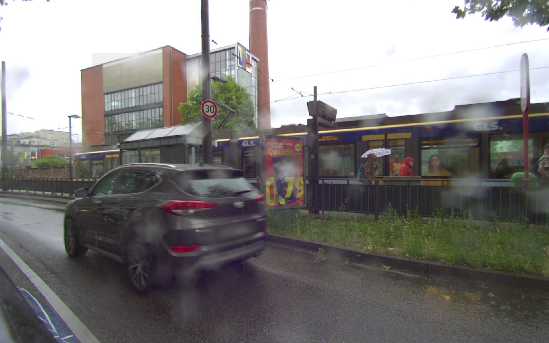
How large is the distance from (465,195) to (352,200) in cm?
246

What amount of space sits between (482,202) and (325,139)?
211 inches

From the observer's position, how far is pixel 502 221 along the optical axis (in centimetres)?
498

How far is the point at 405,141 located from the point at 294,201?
442 centimetres

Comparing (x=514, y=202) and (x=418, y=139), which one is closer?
(x=514, y=202)

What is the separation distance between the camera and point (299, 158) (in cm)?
759

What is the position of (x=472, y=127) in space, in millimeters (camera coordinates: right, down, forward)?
(5900, -1221, 8319)

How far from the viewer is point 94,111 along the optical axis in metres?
44.7

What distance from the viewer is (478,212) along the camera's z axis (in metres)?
6.14

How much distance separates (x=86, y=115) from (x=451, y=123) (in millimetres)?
51216

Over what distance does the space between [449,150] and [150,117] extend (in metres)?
39.2

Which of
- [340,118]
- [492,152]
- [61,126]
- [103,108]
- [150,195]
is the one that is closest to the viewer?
[150,195]

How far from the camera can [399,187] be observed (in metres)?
6.94

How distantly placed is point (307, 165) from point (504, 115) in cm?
579

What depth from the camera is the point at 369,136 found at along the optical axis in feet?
32.1

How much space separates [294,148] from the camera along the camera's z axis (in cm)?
751

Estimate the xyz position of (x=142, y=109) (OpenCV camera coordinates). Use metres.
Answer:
(-17.95, -8.30, 40.00)

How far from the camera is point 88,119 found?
4537 cm

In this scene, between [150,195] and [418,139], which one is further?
[418,139]

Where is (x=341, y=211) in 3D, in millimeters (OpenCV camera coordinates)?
(1884, 1063, 7571)

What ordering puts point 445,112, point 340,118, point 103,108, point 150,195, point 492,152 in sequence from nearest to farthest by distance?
point 150,195 < point 492,152 < point 445,112 < point 340,118 < point 103,108

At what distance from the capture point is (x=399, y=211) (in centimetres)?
686

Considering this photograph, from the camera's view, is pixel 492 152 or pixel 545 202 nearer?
pixel 545 202
